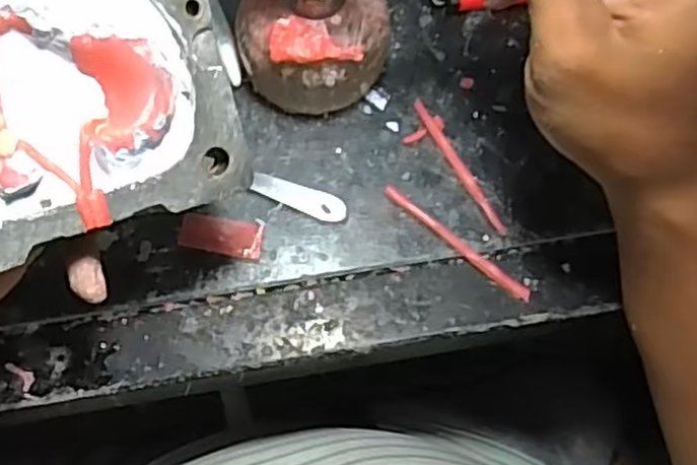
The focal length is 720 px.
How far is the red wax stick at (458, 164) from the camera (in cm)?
35.8
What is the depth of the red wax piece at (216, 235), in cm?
34.5
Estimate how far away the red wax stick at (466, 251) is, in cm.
34.0
